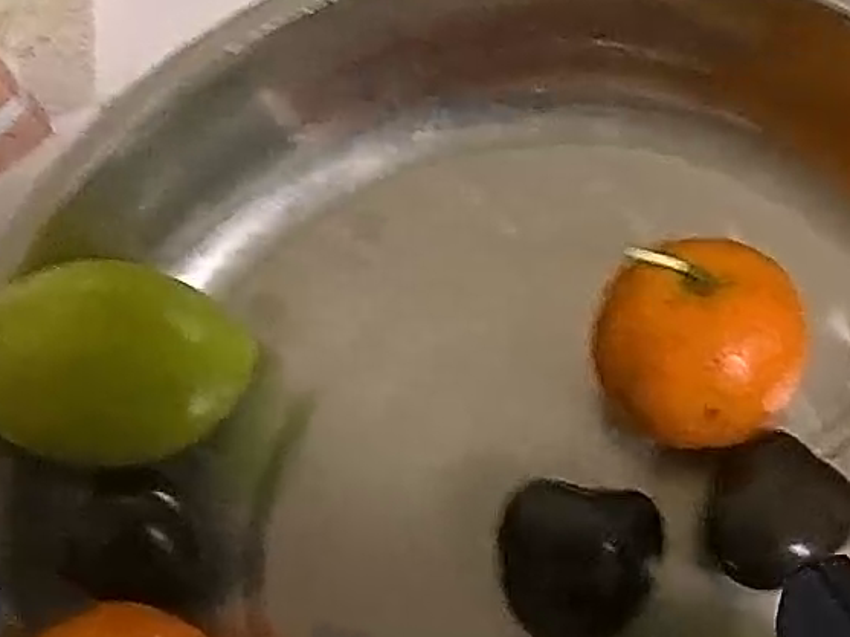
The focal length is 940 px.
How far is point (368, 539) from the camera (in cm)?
17.3
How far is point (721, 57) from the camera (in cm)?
17.2
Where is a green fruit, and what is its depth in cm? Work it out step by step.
Location: (107, 358)
Edges: (101, 466), (133, 264)
Apparent span = sqrt((133 - 101)^2 + (466 - 264)^2) = 205 px
True span: about 3.7 cm
Distance = focal length * true span / apparent span = 940 * 3.7 / 205 = 17.0 cm
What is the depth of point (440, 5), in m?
0.181
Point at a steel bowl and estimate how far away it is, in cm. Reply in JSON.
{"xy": [412, 165], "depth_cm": 19.5}
